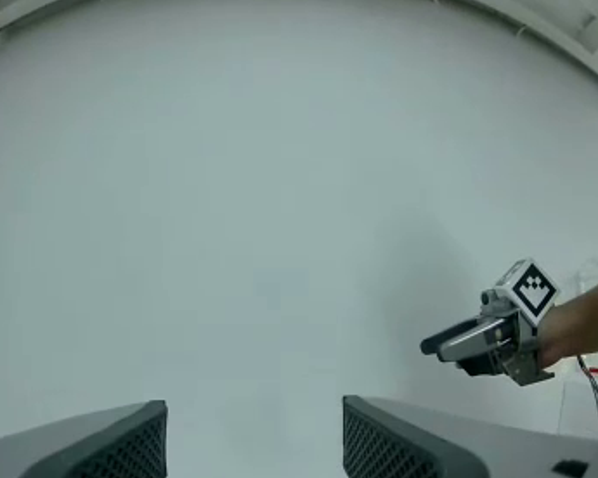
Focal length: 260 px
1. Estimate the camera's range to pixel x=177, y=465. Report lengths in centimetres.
53.9 cm
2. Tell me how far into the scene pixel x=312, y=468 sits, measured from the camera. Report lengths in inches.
23.7 in
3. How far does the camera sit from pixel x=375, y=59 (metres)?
0.985 m
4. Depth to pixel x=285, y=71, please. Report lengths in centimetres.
89.9 cm
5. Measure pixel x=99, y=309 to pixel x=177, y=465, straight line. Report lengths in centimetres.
52.8 cm
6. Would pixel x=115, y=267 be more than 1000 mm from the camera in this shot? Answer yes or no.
no
